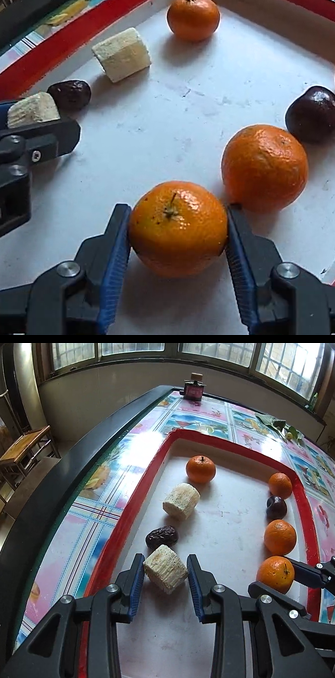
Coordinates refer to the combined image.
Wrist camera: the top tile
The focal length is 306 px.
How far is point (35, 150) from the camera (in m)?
0.12
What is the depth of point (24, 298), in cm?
6.5
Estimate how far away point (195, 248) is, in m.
0.10
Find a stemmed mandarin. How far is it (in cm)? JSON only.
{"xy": [178, 229], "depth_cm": 9.7}
